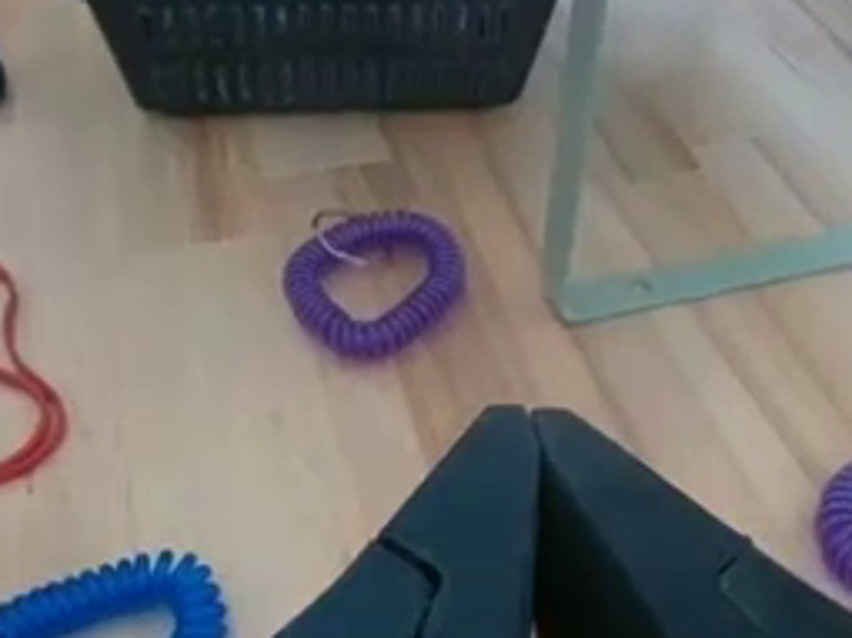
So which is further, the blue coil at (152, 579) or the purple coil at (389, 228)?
The farther one is the purple coil.
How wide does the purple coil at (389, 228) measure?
About 0.050 m.
